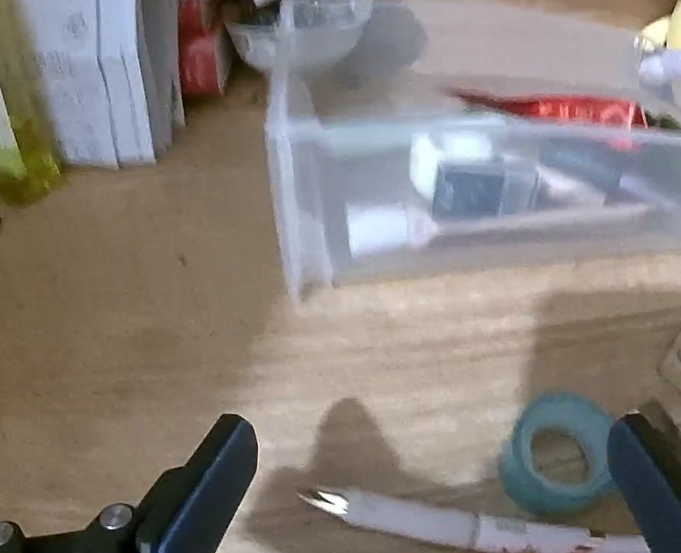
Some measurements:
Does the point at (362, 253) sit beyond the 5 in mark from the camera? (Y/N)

Y.

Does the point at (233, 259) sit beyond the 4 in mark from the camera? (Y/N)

Y.

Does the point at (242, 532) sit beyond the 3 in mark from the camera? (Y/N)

Y.

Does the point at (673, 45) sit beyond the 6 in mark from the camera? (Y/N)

Y.

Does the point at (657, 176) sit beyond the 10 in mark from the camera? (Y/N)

N.

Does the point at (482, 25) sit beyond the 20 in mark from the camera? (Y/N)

N.

